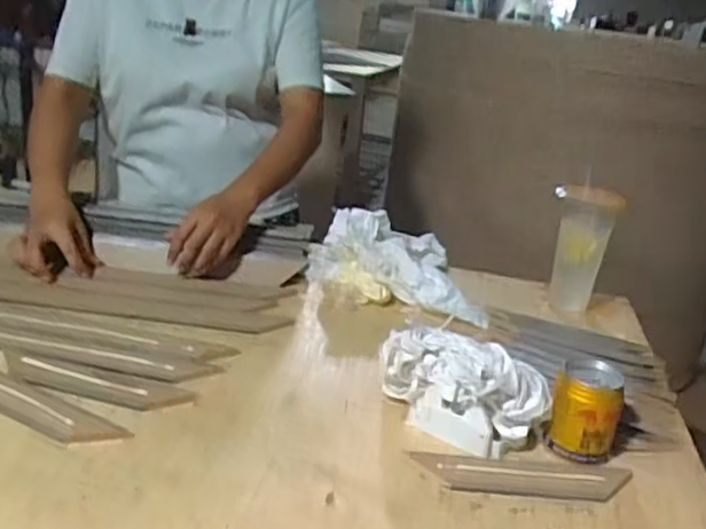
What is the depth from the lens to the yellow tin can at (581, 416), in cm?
69.4
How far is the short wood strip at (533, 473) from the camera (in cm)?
66.4
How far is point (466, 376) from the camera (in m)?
0.671
